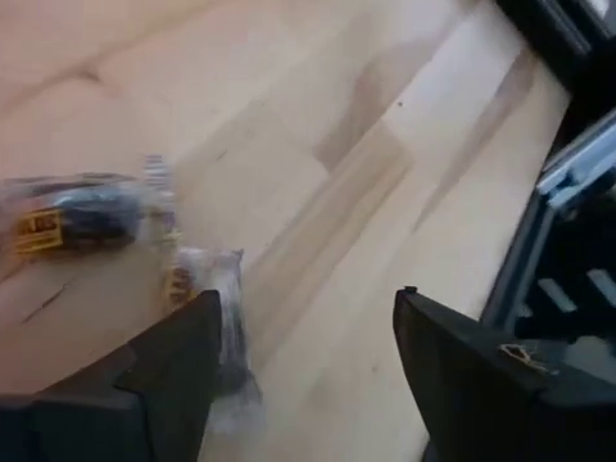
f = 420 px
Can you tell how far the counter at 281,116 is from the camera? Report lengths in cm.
Approx. 17.4cm.
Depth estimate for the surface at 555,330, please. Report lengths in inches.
Approx. 17.7in.
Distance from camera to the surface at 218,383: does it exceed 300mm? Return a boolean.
False
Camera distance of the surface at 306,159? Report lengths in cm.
Approx. 17.4cm.
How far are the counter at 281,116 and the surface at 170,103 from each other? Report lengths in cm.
Approx. 4.7cm.
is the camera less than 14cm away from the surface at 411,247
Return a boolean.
False
